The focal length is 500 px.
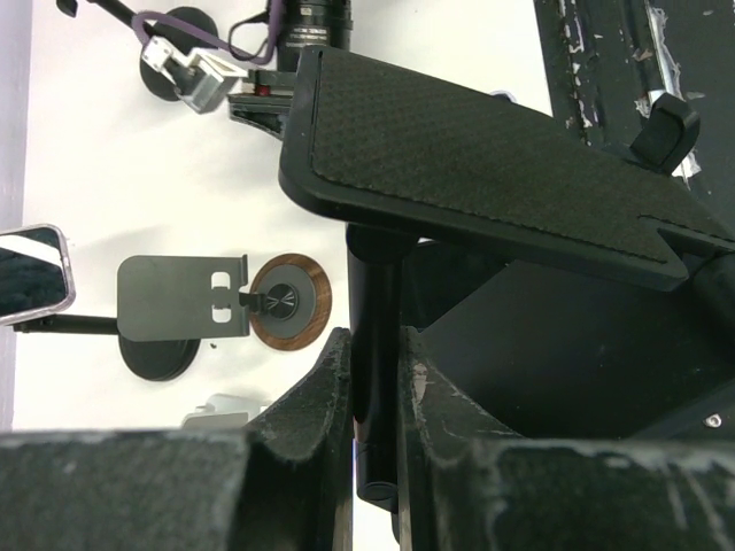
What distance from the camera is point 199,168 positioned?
562mm

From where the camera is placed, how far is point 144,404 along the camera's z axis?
21.65 inches

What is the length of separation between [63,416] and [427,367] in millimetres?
645

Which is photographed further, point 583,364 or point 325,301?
point 325,301

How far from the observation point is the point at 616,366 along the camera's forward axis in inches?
4.36

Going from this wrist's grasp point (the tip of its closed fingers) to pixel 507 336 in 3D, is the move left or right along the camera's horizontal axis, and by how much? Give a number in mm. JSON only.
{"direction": "right", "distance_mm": 37}

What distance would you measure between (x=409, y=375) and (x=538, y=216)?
4.4cm

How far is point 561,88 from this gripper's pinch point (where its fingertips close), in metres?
0.34

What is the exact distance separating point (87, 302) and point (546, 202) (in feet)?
2.14

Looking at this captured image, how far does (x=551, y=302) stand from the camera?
132 millimetres

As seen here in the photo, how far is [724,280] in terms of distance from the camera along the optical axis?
0.09 m

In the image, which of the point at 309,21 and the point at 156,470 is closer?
the point at 156,470

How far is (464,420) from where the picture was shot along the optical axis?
8.1 centimetres

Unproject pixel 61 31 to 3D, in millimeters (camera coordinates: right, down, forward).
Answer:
(-438, -350, 721)

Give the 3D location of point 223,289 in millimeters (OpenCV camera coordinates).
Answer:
(-120, 12, 420)

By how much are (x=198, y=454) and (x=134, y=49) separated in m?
0.73

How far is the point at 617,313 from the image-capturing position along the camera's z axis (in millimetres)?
114

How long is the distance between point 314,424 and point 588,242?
0.05 m

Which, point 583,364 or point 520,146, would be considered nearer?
point 520,146

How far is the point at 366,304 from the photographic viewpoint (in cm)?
10.3

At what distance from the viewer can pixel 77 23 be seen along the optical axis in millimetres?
707

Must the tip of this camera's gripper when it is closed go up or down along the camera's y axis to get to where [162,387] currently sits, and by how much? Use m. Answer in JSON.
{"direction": "down", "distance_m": 0.102}

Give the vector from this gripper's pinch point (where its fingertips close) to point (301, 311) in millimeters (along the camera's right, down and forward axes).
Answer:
(-64, 14, 315)

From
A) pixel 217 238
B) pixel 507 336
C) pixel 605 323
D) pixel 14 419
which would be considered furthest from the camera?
pixel 14 419

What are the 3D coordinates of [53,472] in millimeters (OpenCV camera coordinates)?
(-21, 13, 34)

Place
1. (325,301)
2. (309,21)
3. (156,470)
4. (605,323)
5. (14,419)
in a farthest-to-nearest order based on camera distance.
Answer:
(14,419) → (325,301) → (309,21) → (605,323) → (156,470)

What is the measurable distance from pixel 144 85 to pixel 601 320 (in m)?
0.65
